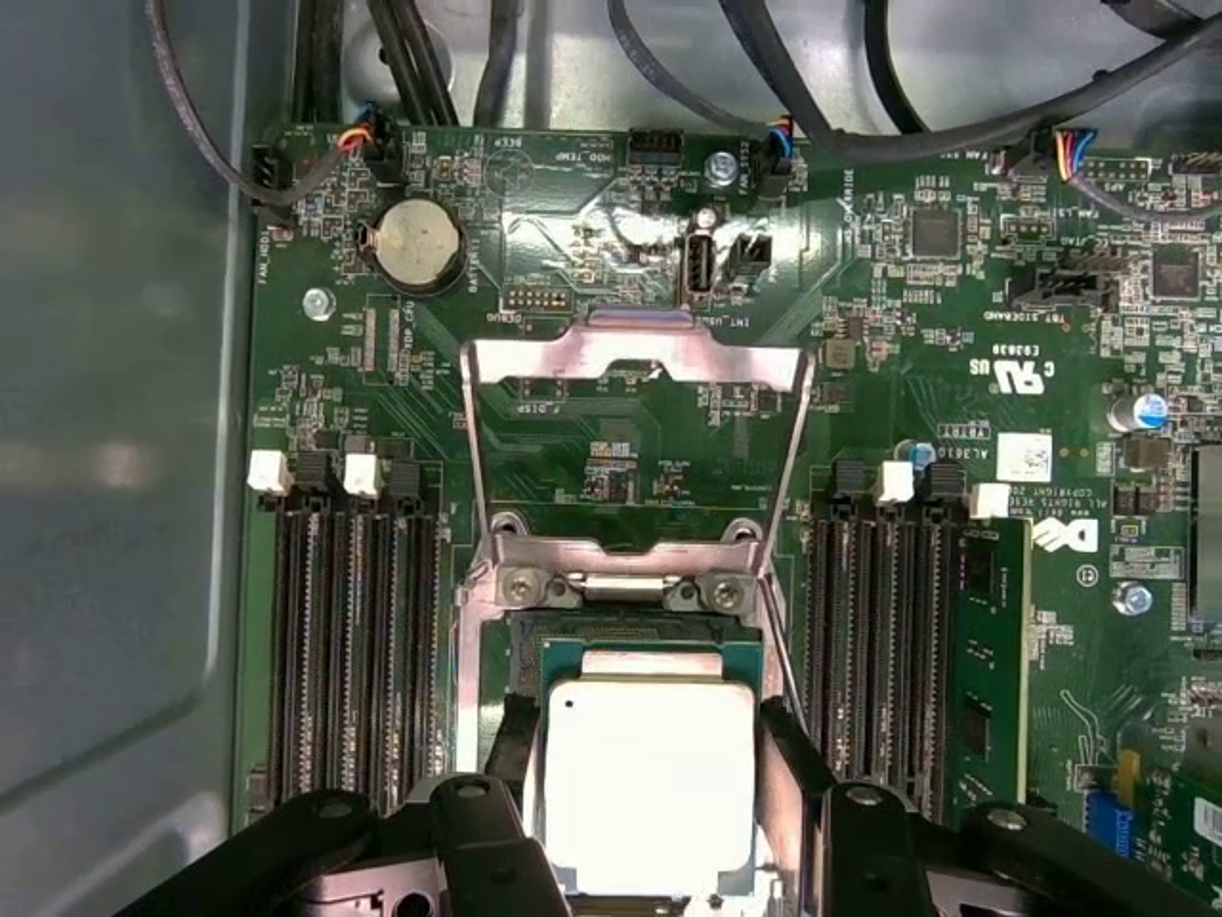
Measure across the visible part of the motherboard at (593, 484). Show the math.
True size ≈ 22.3 cm
Opposite edges: (250, 458), (1200, 531)
Size in the image = √((1200 − 250)² + (531 − 458)²) = 953 px
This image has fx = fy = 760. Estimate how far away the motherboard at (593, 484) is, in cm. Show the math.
Depth = focal length × true size ÷ size in the image = 760 × 22.3 ÷ 953 = 17.8 cm
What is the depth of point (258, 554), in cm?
17.9
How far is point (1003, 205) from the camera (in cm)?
18.3
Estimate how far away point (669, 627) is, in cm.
16.4
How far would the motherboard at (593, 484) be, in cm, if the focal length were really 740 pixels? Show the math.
Depth = focal length × true size ÷ size in the image = 740 × 22.3 ÷ 953 = 17.3 cm
